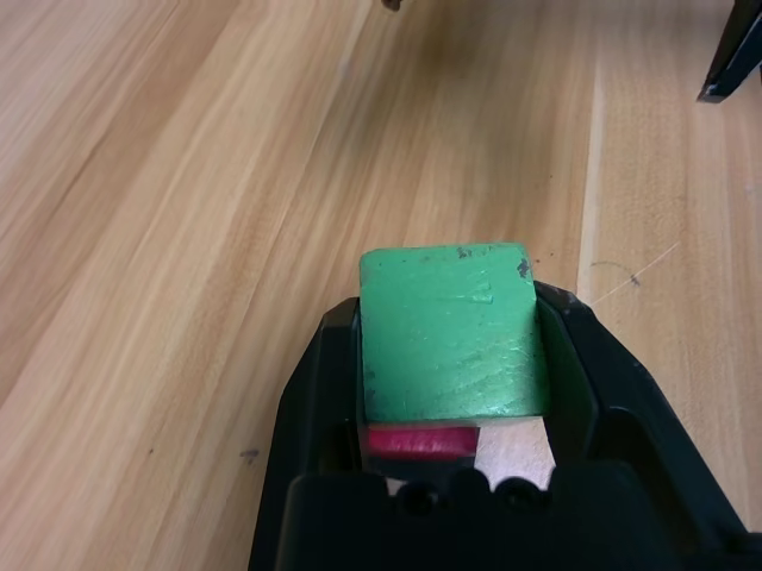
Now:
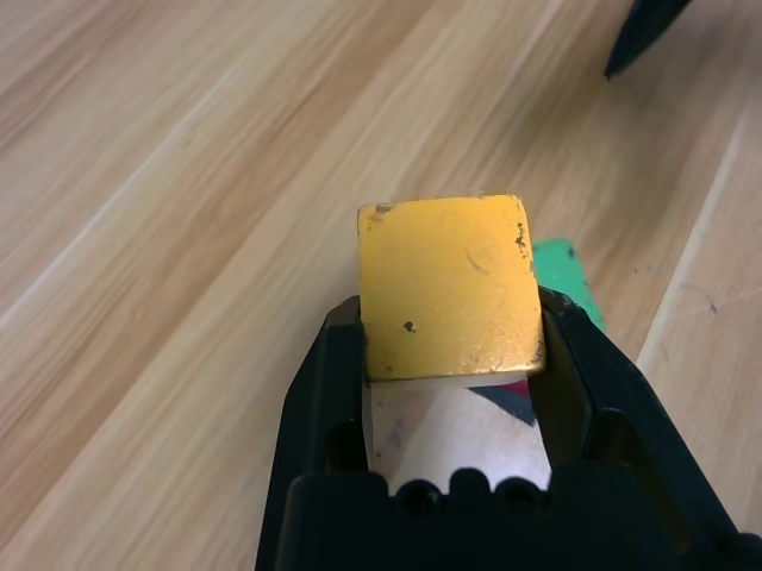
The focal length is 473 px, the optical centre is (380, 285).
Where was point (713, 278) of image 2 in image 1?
[624, 246]
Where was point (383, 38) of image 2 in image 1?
[179, 63]
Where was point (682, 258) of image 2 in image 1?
[584, 232]
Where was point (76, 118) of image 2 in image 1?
out of view
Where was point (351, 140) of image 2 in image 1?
[160, 190]
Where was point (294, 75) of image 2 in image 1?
[73, 128]
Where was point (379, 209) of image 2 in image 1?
moved
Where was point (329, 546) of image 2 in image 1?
on the gripper
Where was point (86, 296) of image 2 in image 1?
out of view
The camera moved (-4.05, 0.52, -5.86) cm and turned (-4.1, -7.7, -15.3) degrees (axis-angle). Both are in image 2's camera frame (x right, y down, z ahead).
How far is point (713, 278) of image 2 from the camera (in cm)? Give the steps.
Match in image 1: (624, 246)
Lens distortion: small
With the camera's turn undone = (624, 246) rotated by (4.1, 7.7, 15.3) degrees = (718, 288)
Disparity in y = 288 − 278 = 10 px
Pixels from centre = 288 − 285 = 3 px
Depth = (focal length × move down − pixels from centre × move ahead) / disparity = (473 × 0.52 − 3 × (-5.86)) / 10 = (245.96 − (-17.58)) / 10 = 263.54 / 10 = 26.4 cm
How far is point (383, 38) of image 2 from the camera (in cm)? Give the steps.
Match in image 1: (179, 63)
Lens distortion: small
With the camera's turn undone = (179, 63) rotated by (4.1, 7.7, 15.3) degrees = (312, -7)
Disparity in x = 312 − 383 = -71 px
Pixels from centre = 312 − 380 = -68 px
Depth = (focal length × move right − pixels from centre × move ahead) / disparity = (473 × (-4.05) − (-68) × (-5.86)) / (-71) = (-1915.65 − 398.48) / (-71) = -2314.13 / (-71) = 32.6 cm
